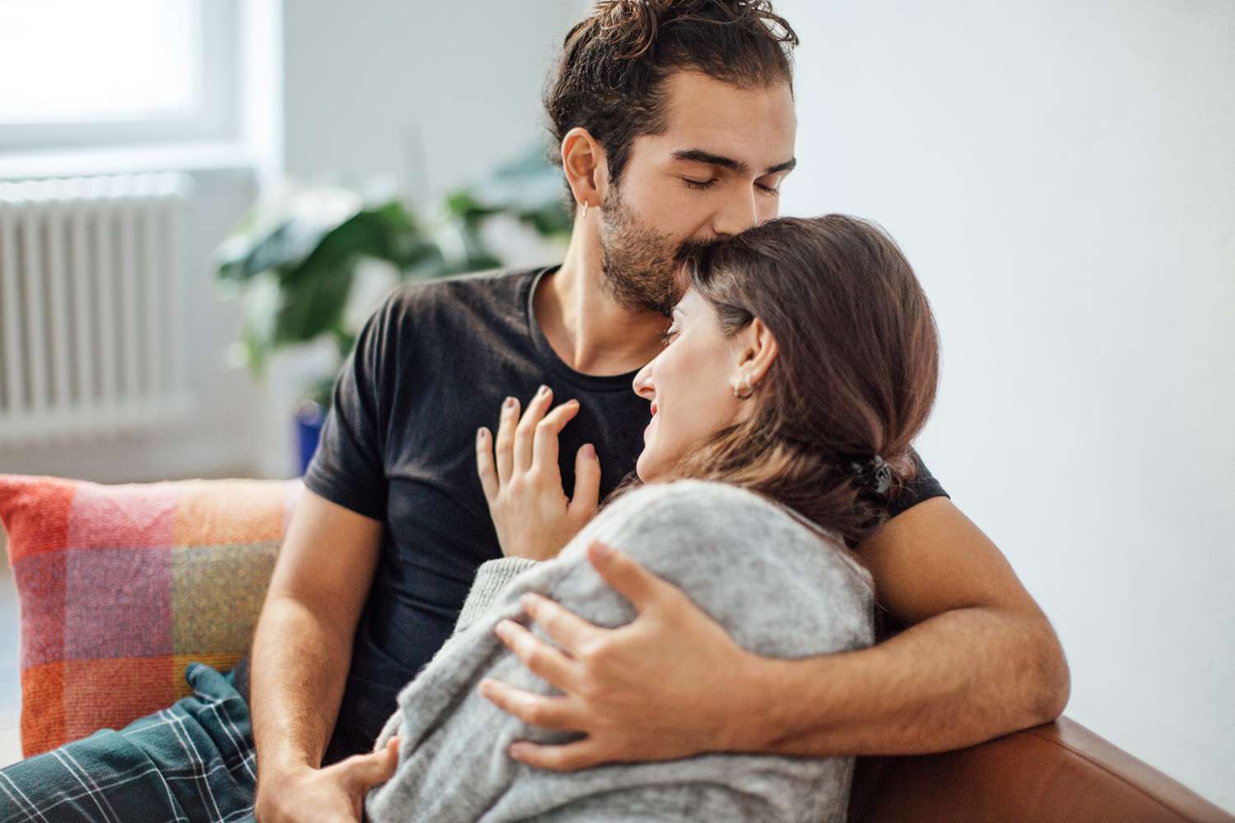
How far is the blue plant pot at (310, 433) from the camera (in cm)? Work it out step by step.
Endpoints: (319, 403), (299, 474)
Real size ≈ 17.8 cm
Size in pixels = √((319 − 299)² + (474 − 403)²) = 74 px
Focal length ≈ 1240 px
Distance = focal length × real size ÷ size in pixels = 1240 × 17.8 ÷ 74 = 298.3 cm
